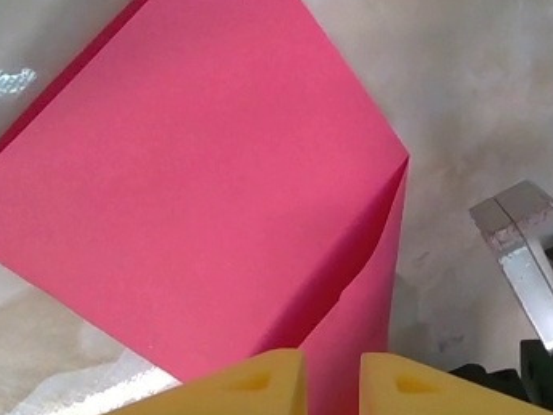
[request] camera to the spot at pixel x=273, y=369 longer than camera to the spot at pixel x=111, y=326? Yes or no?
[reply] No.
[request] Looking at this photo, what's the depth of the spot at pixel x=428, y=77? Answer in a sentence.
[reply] Looking through the camera, the spot at pixel x=428, y=77 is about 219 mm away.
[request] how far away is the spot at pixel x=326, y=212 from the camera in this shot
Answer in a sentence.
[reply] Seen from the camera, the spot at pixel x=326, y=212 lies at a depth of 200 mm.
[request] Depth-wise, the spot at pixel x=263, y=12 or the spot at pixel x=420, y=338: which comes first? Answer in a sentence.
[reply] From the camera's viewpoint, the closer of the spot at pixel x=263, y=12 and the spot at pixel x=420, y=338 is the spot at pixel x=263, y=12.
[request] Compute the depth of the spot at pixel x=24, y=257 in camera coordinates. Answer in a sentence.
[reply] The picture puts the spot at pixel x=24, y=257 at a depth of 151 mm.
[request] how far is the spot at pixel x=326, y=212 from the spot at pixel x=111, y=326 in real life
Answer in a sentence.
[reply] Going straight from the spot at pixel x=111, y=326 to the spot at pixel x=326, y=212 covers 72 mm.
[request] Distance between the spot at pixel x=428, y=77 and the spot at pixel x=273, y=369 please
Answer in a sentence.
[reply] distance from the spot at pixel x=428, y=77 to the spot at pixel x=273, y=369 is roughly 160 mm
